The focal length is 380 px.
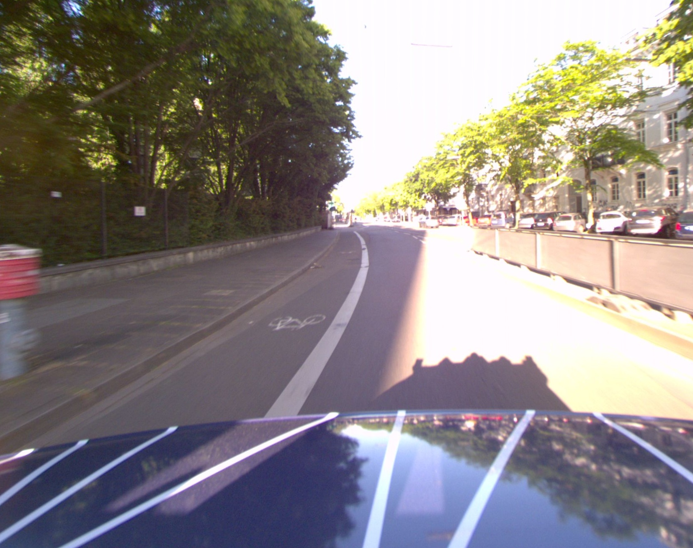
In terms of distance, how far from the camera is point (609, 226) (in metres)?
20.7

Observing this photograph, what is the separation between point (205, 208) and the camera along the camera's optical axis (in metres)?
15.0

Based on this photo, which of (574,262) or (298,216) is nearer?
(574,262)

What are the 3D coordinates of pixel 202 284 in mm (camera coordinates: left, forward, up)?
(3488, 10328, -188)

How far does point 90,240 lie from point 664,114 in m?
31.0

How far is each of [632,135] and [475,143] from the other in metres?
14.0

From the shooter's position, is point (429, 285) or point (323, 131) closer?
point (429, 285)

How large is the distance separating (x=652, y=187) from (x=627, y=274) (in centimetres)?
2589

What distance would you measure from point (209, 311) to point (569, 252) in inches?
260

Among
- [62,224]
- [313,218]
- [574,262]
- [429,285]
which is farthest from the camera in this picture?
[313,218]

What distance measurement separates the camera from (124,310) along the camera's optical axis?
7.66m

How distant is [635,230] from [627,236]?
196 centimetres

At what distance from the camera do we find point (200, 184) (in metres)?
15.9

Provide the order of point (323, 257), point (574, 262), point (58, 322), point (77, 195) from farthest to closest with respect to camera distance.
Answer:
1. point (323, 257)
2. point (77, 195)
3. point (58, 322)
4. point (574, 262)

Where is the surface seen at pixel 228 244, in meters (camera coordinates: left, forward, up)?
(4.75, 16.82, 1.34)

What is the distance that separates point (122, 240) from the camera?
40.5ft

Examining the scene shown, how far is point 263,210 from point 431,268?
1314 centimetres

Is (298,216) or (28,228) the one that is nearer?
(28,228)

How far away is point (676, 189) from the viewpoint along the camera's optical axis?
2150 centimetres

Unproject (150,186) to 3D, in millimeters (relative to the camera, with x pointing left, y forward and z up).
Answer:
(6204, 13141, 2913)

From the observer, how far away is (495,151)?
105 ft

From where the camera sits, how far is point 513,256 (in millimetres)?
9053

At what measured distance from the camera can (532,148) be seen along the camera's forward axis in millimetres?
36104
